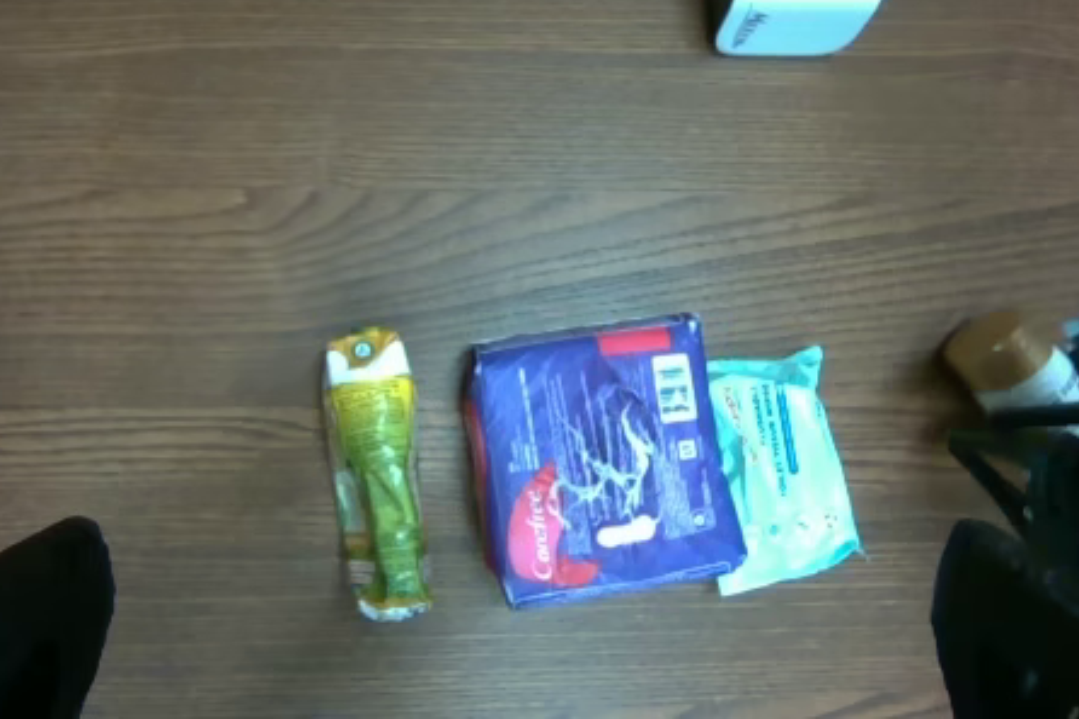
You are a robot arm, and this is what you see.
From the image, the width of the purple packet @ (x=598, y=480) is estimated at 11.8 centimeters.
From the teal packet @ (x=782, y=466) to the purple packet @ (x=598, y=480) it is 10.9 centimeters.
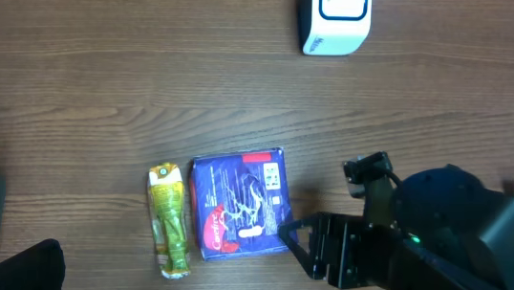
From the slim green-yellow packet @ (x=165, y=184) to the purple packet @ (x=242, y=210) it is 9.8 centimeters.
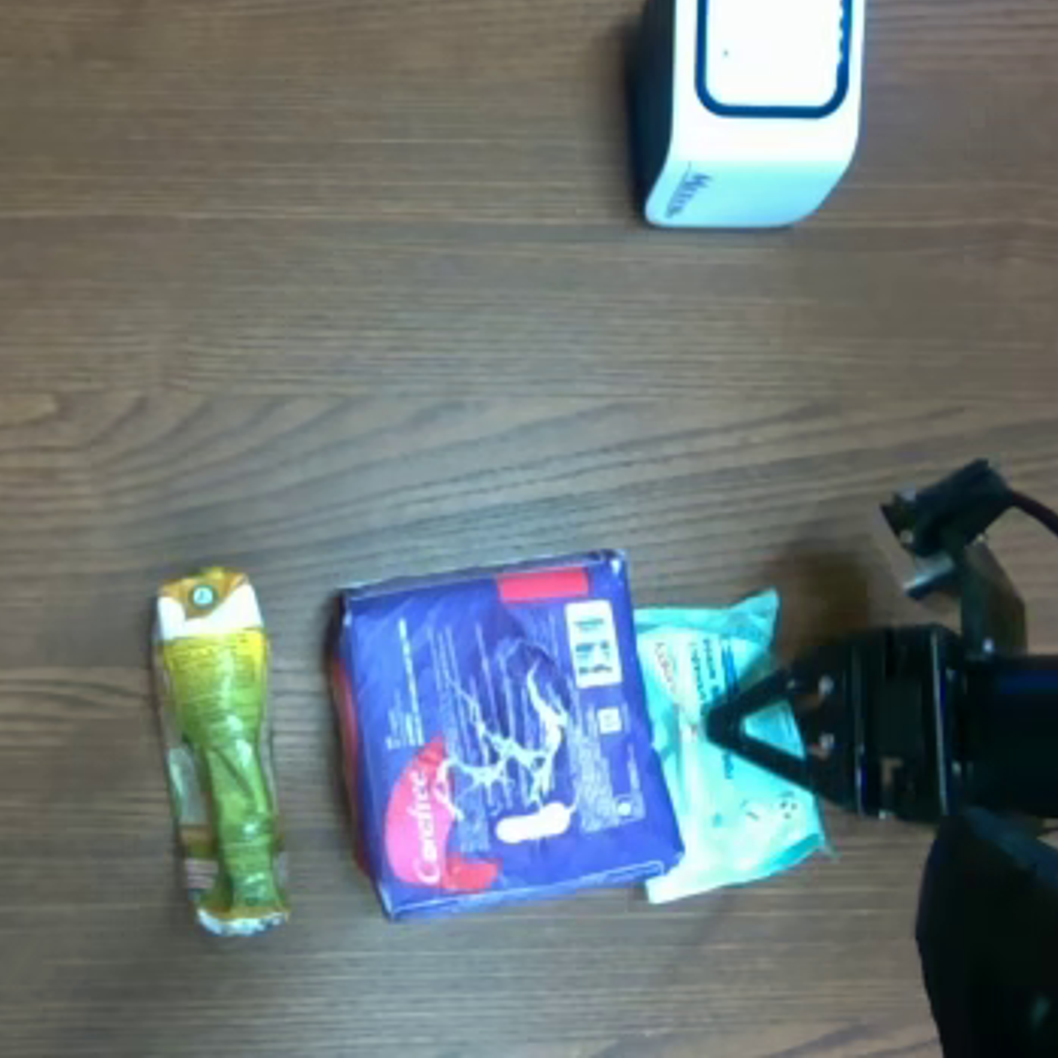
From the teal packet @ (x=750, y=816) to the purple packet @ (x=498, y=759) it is 12.1 centimeters.
